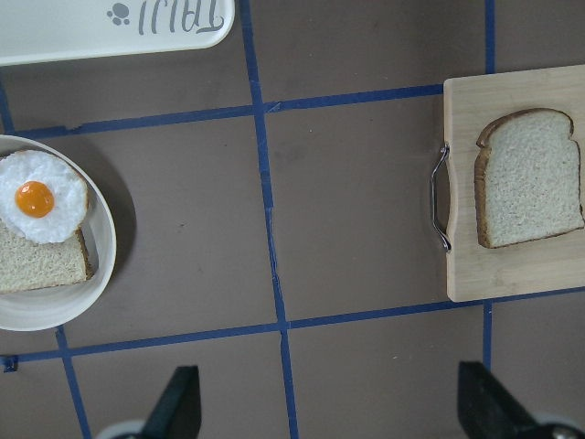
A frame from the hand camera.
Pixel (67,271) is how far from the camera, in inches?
17.0

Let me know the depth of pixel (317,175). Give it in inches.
17.5

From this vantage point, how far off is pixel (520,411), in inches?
4.4

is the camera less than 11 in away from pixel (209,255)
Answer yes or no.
no

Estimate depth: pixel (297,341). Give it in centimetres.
48.7

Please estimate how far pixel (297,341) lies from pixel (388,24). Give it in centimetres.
34.9

